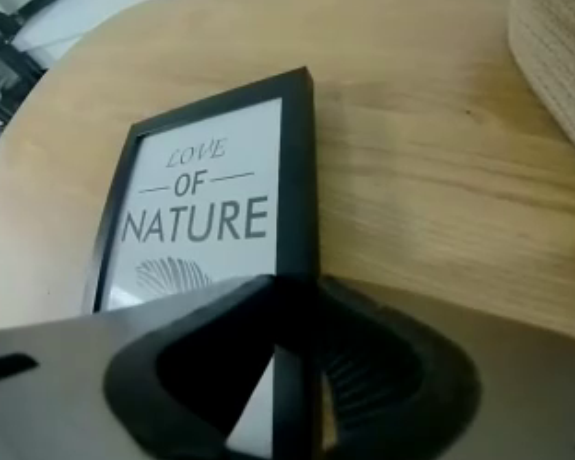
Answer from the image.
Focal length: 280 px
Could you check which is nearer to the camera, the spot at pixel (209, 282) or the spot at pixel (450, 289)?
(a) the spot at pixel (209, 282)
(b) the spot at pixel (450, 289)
(b) the spot at pixel (450, 289)
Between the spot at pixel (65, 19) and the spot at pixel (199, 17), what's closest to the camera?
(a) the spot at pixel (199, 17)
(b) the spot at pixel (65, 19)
(a) the spot at pixel (199, 17)
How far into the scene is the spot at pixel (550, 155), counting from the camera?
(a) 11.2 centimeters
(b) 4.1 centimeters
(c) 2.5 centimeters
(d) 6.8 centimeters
(a) 11.2 centimeters
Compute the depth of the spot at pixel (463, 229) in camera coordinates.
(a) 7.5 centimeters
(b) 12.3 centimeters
(b) 12.3 centimeters
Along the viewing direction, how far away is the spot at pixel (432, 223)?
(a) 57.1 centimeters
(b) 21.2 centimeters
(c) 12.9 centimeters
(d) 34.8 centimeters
(c) 12.9 centimeters
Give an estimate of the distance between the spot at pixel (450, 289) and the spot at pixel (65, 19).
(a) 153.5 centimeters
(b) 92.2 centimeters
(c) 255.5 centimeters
(a) 153.5 centimeters
